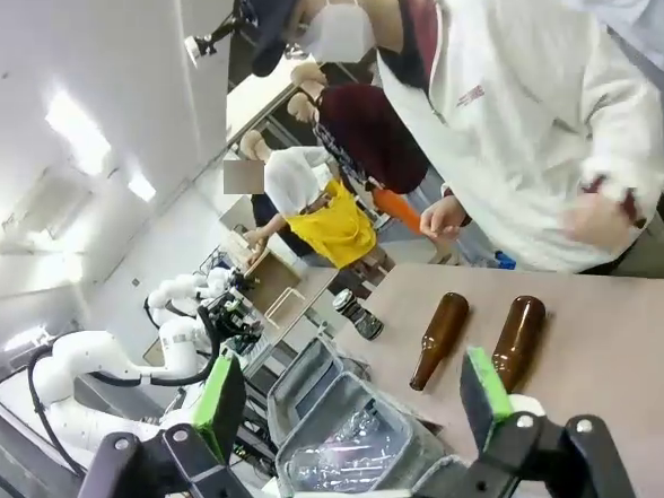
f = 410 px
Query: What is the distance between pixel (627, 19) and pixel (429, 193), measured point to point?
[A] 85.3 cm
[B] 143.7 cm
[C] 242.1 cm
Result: [B] 143.7 cm
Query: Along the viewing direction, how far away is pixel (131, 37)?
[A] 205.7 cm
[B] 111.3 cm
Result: [A] 205.7 cm
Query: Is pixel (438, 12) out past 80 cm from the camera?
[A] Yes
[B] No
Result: [B] No
